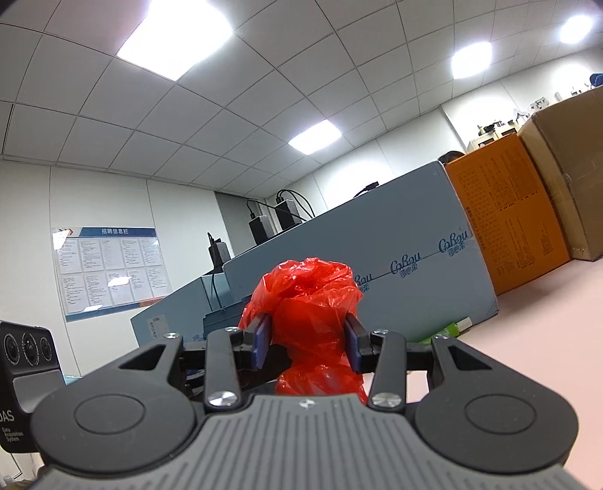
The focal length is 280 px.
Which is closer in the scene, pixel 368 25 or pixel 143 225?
pixel 368 25

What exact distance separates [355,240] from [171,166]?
113.90 inches

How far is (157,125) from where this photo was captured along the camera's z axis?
6.735ft

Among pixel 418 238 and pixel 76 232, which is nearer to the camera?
pixel 418 238

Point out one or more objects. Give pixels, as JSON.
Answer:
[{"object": "green tube", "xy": [449, 330]}]

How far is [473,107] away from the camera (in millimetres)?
3173

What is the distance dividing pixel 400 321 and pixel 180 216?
308.0cm

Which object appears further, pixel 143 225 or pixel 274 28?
pixel 143 225

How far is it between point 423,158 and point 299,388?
4.162 metres

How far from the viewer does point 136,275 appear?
2.237 m

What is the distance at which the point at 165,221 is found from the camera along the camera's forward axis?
2.781 m

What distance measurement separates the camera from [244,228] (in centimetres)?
408.9

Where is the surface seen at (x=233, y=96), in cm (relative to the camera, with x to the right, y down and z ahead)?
(-62.4, -134.7, 213.4)

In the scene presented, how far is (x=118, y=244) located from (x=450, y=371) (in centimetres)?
273.2

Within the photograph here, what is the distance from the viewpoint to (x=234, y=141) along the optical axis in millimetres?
2828

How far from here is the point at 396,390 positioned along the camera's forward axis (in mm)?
61

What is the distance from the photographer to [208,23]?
1.253 metres

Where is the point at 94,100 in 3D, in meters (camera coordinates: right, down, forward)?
(-1.545, -1.103, 1.395)
